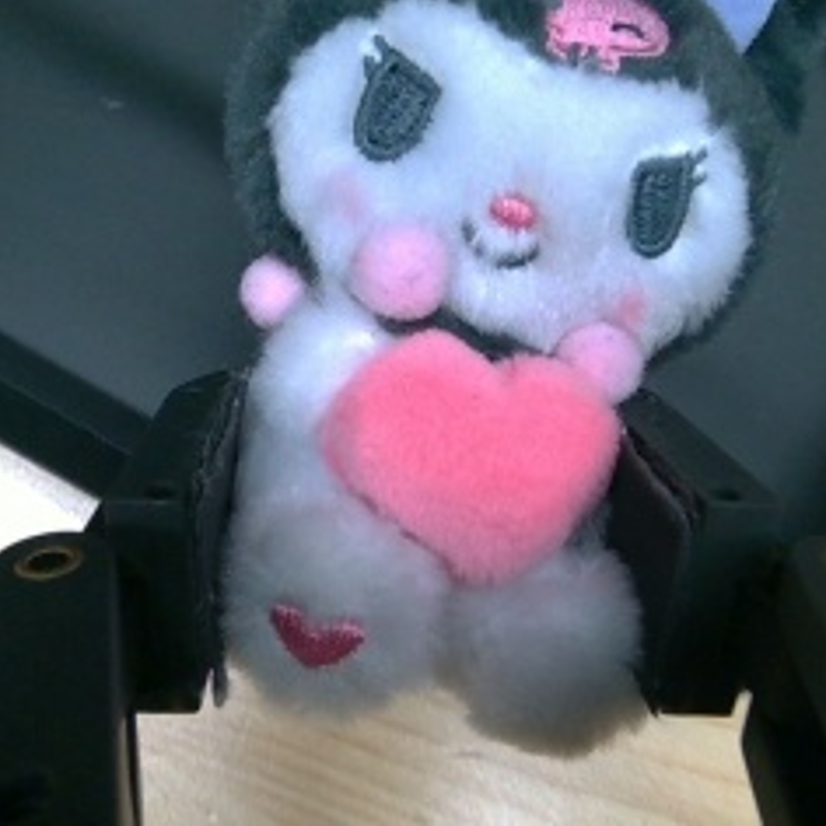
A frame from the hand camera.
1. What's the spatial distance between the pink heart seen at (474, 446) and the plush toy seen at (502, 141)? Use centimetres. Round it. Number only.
3
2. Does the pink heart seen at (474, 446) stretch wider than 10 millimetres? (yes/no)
Yes
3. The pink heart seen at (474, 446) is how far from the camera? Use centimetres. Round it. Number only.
7
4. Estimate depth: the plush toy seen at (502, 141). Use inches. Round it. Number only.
3
